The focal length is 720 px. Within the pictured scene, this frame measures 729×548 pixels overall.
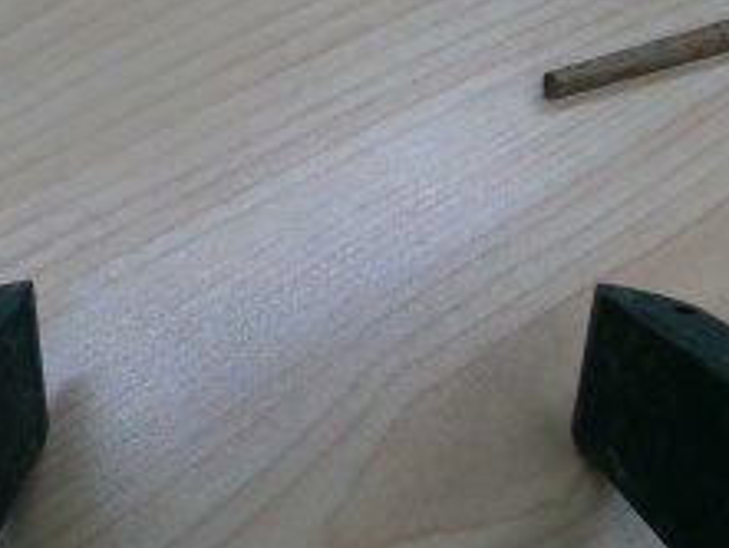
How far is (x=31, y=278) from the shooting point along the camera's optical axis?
0.109 meters

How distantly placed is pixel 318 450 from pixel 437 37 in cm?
8.8

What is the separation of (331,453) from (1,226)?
0.066m

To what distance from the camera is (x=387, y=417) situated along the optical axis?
4.23 inches

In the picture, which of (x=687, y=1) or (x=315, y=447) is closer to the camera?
(x=315, y=447)

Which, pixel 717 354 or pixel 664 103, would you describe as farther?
pixel 664 103

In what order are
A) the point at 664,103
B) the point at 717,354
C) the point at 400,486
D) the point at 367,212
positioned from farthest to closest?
the point at 664,103, the point at 367,212, the point at 400,486, the point at 717,354

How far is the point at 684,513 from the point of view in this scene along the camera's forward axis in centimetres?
7.5

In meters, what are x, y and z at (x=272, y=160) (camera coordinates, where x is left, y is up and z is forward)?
(0.017, 0.020, 0.127)

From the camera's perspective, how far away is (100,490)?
95 mm

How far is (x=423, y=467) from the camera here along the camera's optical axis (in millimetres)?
105

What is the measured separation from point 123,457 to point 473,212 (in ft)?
0.231

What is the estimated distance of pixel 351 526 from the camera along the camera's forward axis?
0.099 metres

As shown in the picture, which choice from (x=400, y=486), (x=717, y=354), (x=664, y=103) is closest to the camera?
(x=717, y=354)

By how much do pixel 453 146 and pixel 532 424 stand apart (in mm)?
52

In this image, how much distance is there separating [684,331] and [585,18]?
9.9 centimetres

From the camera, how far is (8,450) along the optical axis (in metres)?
0.077

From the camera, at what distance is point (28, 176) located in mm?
118

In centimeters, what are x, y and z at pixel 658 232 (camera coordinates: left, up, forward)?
(-4.9, 0.7, 13.1)

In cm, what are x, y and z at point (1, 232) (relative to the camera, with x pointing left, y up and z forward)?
(6.1, 0.7, 11.2)

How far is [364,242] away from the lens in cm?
12.2

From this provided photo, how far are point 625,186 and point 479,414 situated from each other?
0.172ft

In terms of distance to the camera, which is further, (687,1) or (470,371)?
(687,1)
